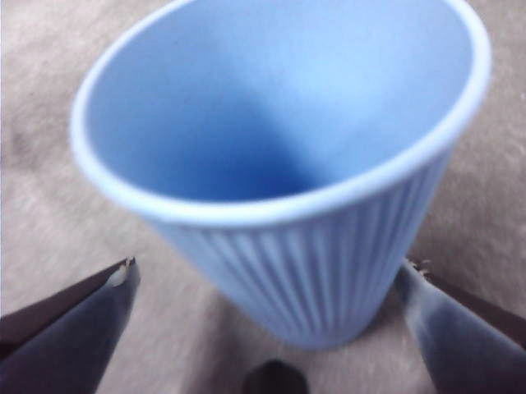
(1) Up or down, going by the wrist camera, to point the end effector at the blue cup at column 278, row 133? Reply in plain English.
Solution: In the wrist camera frame, the gripper points at the blue cup at column 278, row 133 by going up.
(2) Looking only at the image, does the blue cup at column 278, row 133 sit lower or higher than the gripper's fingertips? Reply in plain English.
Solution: In the image, the blue cup at column 278, row 133 appears higher than the gripper's fingertips.
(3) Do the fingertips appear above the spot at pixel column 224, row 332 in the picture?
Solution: Yes.
